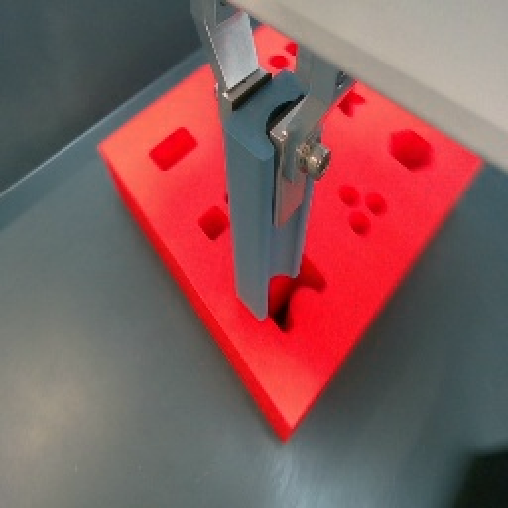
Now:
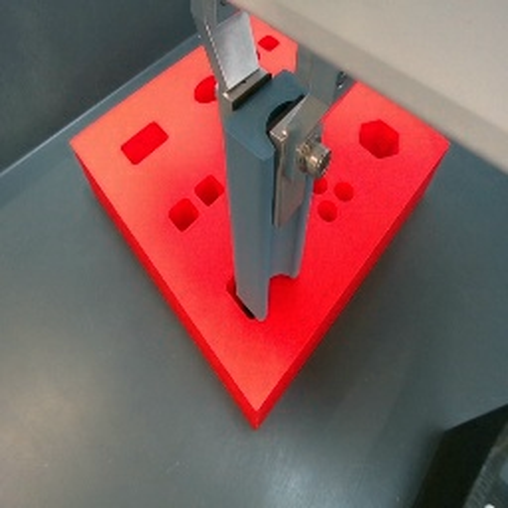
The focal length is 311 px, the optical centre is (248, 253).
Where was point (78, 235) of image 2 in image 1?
[104, 238]
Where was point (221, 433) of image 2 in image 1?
[249, 445]
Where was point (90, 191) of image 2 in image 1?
[115, 194]
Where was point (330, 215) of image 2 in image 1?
[362, 228]
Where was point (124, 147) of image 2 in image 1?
[152, 153]
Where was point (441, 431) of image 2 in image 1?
[474, 453]
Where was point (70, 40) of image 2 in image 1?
[98, 43]
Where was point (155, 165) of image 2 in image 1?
[185, 172]
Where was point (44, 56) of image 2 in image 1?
[73, 59]
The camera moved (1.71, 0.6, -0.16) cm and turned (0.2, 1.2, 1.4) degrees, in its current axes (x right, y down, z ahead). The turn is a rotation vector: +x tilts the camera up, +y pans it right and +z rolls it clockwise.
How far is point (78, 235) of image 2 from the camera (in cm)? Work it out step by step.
Same point in image 1: (104, 238)
Lens distortion: small
With the camera's turn undone = (104, 238) rotated by (-0.2, -1.2, -1.4) degrees = (96, 243)
Parallax in x = 96 - 78 = 18 px
Pixels from centre = 96 - 248 = -152 px
Depth = (focal length × move right - pixels from centre × move ahead) / parallax = (311 × 1.71 - (-152) × (-0.16)) / 18 = (531.81 - 24.32) / 18 = 507.49 / 18 = 28.2 cm
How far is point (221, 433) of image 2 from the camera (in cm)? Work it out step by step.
Same point in image 1: (249, 445)
Lens distortion: small, but non-square pixels can throw off triangulation
Depth by eye ≈ 21.0 cm
